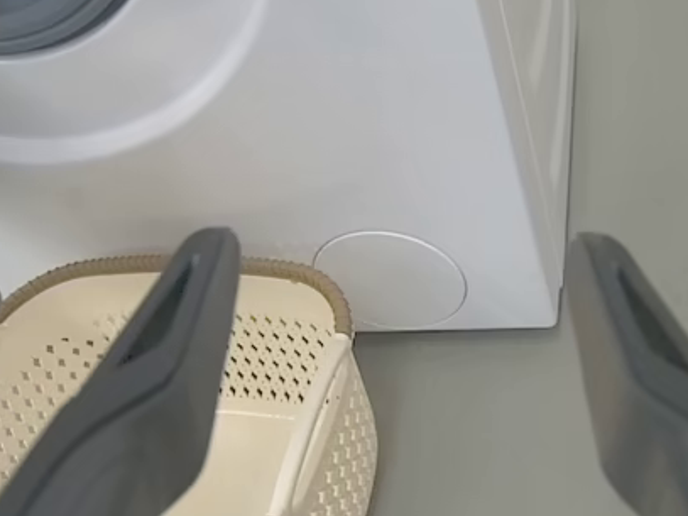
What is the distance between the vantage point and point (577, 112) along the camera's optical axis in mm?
713

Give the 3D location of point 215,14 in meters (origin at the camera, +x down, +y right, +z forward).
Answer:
(-0.131, -0.070, 0.435)

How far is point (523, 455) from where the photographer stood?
50.9cm

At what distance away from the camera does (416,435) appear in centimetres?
54.5

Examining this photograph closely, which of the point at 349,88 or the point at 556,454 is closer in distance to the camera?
the point at 349,88

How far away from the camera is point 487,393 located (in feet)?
1.795

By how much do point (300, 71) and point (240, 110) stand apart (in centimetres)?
4.9

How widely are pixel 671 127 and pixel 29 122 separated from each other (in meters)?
0.488

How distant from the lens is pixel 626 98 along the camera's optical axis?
703 millimetres

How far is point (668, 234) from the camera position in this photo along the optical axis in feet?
1.916

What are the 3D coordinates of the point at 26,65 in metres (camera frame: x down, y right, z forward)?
(-0.118, -0.195, 0.502)

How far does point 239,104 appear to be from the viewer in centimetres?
46.0

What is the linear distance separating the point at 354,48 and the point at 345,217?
0.415 feet

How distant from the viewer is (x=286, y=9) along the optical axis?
0.405 metres

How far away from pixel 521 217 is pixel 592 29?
404 millimetres
